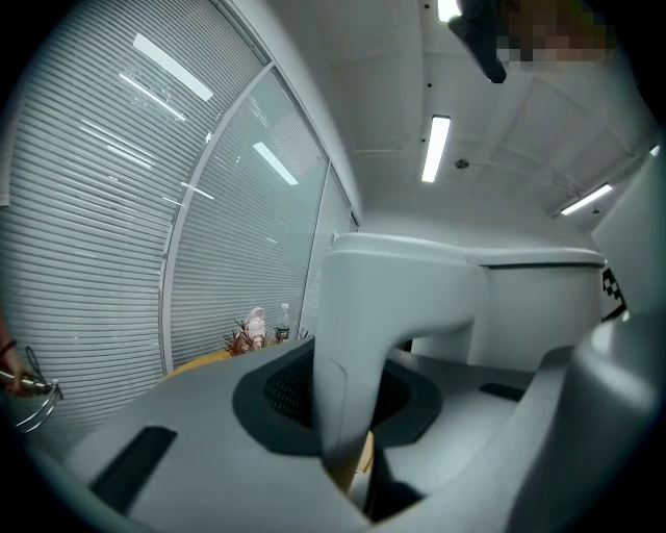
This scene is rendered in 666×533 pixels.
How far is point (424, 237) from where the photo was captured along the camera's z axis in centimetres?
291.3

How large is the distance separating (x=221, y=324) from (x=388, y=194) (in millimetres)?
3626

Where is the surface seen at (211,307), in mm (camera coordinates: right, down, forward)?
(-547, 196, 593)

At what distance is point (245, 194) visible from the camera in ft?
2.251

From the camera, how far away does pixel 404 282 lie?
63 millimetres

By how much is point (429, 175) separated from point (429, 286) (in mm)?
2612

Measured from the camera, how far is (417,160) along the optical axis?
7.867 feet

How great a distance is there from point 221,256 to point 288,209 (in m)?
0.571

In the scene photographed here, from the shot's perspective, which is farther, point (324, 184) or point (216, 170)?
point (324, 184)

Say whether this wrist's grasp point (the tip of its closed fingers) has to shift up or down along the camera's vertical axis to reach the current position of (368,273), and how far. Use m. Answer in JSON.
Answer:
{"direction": "up", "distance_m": 0.050}

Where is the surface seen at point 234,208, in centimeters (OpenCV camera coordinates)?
(-46.5, -26.2, 64.8)

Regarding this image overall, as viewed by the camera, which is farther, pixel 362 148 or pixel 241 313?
pixel 362 148

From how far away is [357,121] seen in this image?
1.896m

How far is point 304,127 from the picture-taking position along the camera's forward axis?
100.3 cm

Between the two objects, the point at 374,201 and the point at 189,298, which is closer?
the point at 189,298

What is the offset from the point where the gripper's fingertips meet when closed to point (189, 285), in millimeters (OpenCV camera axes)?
(-576, 32, 384)

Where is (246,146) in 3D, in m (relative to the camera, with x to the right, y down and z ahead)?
(-0.434, -0.589, 0.615)

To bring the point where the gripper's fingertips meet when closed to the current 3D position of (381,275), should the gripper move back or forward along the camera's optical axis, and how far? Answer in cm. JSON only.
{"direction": "back", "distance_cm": 4.7}

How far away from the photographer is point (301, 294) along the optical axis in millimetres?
1346

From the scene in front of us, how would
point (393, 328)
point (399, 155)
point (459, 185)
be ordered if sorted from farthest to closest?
point (459, 185) > point (399, 155) > point (393, 328)

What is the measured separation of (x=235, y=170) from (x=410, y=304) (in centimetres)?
86.1

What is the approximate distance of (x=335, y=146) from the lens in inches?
61.94

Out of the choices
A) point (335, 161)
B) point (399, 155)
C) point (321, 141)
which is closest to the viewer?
point (321, 141)

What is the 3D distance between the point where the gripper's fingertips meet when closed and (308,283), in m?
1.368

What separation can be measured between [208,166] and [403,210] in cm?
337.0

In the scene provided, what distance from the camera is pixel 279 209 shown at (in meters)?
0.946

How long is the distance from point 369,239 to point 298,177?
3.988 feet
